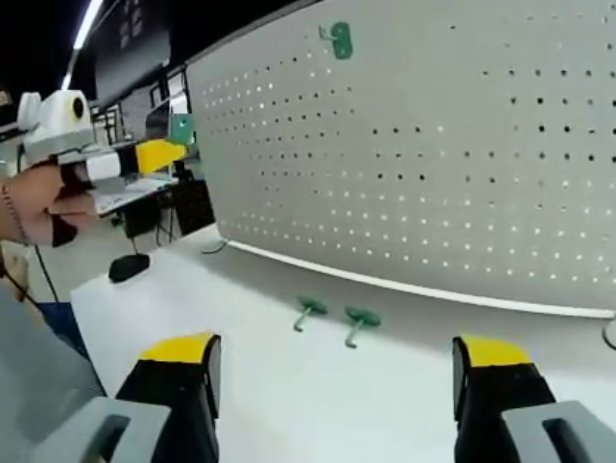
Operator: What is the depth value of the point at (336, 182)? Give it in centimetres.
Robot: 39.4
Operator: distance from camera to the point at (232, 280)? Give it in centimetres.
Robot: 49.6
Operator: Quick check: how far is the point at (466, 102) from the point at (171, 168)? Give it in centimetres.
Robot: 84.5
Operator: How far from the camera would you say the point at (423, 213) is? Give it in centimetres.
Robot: 33.1
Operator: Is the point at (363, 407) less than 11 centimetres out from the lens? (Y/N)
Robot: N
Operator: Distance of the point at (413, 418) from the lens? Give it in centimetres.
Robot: 21.6
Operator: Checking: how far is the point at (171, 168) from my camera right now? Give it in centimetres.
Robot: 87.3
